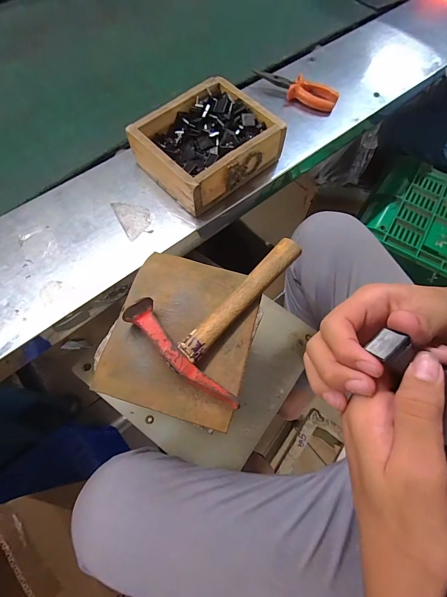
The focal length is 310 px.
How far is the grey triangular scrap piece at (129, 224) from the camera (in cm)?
45.1
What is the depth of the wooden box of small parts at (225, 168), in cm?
47.1
